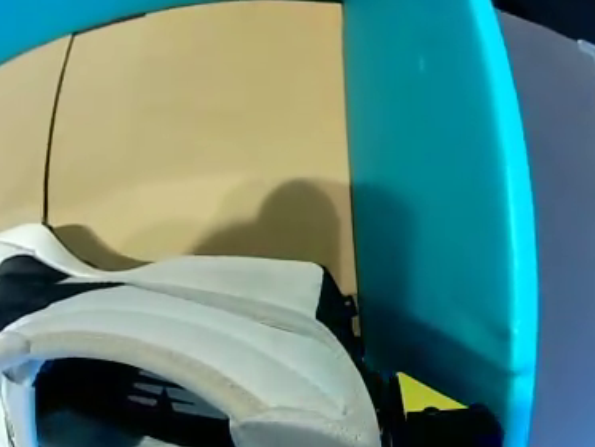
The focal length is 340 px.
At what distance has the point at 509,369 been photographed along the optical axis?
2.59 inches

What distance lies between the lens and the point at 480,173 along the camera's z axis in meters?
0.08

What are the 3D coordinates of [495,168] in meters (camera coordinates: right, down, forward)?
(0.048, -0.015, 0.071)

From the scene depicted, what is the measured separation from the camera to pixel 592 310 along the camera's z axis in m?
0.22

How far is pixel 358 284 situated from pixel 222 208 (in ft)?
0.30

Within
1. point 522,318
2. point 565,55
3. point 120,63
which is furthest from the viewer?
point 565,55

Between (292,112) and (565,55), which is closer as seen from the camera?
(292,112)

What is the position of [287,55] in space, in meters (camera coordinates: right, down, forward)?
(-0.011, -0.111, 0.203)

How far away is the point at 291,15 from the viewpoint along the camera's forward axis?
0.20 meters

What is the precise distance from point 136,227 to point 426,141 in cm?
16.8

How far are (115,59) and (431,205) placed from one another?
0.23m

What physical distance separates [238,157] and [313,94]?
61mm

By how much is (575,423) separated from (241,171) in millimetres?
387

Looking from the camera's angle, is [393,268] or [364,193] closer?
[393,268]

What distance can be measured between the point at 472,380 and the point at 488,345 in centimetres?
1.5

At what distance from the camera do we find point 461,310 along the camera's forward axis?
0.291 feet

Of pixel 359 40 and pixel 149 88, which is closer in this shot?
pixel 359 40

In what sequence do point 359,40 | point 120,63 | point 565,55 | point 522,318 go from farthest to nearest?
point 565,55, point 120,63, point 359,40, point 522,318

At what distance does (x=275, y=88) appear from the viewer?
0.20 metres

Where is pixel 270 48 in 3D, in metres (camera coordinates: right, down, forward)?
(-0.023, -0.115, 0.202)

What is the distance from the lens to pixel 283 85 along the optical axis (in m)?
0.20

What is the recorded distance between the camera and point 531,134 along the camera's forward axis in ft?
0.75

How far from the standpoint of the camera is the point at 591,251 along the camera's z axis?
0.22 meters
